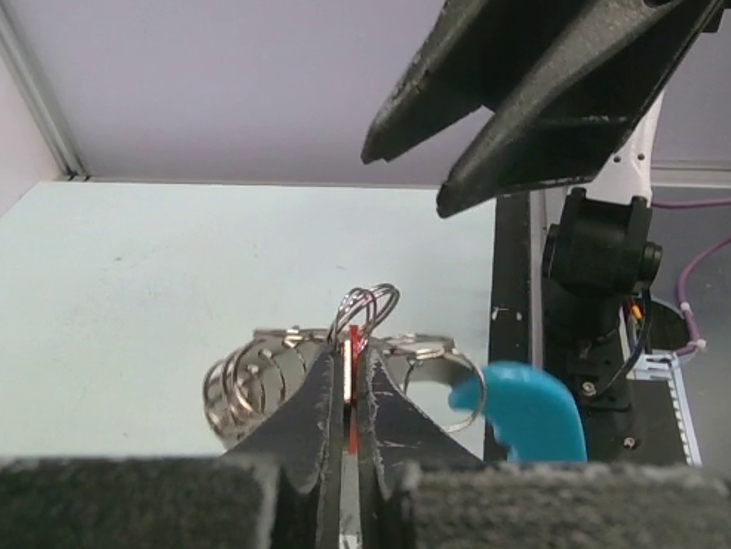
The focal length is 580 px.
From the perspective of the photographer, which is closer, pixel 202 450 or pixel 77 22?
pixel 202 450

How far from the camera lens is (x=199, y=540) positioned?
0.031 meters

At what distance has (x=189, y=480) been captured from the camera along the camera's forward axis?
0.034m

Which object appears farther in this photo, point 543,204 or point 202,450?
point 543,204

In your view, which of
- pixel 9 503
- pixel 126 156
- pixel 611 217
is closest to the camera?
pixel 9 503

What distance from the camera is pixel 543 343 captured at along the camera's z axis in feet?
1.809

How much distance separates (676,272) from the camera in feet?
2.034

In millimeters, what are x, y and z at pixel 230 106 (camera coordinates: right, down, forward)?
(-198, -246, 850)

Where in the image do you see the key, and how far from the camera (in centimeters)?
(353, 361), 13.3 centimeters

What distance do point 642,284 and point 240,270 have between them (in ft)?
1.442

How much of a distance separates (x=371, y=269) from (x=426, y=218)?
11.5 cm

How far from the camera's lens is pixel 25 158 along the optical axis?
0.894 m

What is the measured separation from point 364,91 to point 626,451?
1.820 ft

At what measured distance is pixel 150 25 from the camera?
2.603 ft

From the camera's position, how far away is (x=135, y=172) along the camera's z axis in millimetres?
972

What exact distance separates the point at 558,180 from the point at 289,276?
0.507 m

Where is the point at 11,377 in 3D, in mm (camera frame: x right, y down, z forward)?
(-375, 109, 601)

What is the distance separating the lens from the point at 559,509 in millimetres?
33
